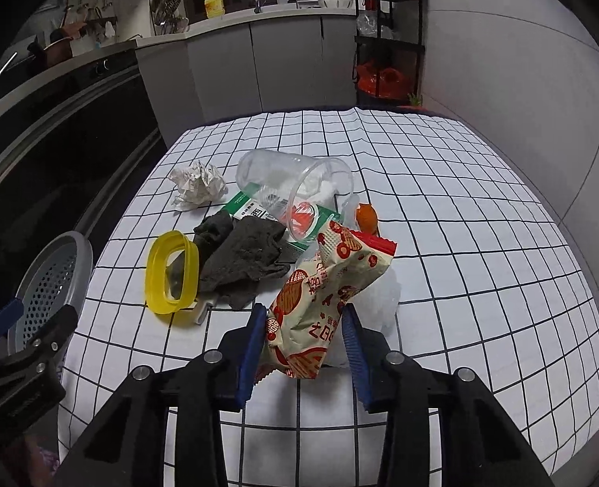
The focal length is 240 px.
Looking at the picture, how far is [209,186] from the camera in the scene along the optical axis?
0.273m

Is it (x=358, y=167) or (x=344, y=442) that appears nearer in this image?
(x=344, y=442)

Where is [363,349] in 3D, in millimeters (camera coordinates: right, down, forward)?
(24, 39, 82)

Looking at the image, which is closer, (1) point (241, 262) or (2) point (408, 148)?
(1) point (241, 262)

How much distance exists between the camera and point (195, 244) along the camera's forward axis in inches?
7.97

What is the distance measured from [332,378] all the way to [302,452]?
0.196ft

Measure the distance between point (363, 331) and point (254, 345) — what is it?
45mm

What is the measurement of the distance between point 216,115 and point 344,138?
117.6 cm

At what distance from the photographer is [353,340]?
0.090 meters

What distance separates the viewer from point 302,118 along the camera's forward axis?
455 mm

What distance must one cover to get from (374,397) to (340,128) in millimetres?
440

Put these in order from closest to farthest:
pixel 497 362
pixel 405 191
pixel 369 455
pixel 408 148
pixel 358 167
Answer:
pixel 369 455 < pixel 497 362 < pixel 405 191 < pixel 358 167 < pixel 408 148

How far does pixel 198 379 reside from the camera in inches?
2.48

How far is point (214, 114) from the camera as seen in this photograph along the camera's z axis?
4.014 ft

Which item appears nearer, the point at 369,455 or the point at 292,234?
the point at 369,455

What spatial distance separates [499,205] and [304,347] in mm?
334

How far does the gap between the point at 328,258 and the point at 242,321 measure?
0.120 meters

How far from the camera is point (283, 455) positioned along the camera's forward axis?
0.377ft

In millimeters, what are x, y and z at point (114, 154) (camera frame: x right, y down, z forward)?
(-569, -283, 550)

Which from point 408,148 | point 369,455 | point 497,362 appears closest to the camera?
point 369,455

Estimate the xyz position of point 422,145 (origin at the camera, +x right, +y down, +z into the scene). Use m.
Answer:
(0.214, -0.176, 0.362)

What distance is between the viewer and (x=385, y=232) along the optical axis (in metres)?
0.235

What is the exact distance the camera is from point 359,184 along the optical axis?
0.285 meters
